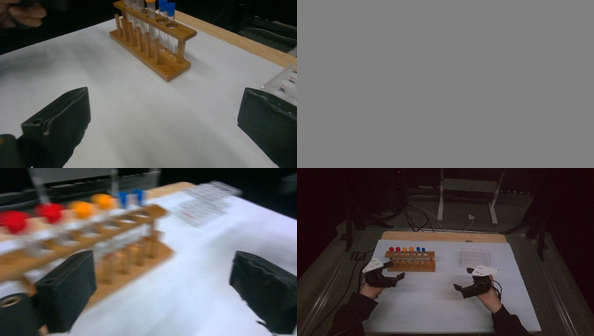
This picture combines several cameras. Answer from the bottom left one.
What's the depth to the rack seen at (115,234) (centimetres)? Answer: 20.8
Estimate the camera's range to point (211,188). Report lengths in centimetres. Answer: 41.9
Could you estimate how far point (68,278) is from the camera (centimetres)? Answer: 6.5
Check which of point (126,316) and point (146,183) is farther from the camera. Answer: point (146,183)
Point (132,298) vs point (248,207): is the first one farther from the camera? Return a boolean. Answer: False
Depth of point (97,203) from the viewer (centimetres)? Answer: 18.2
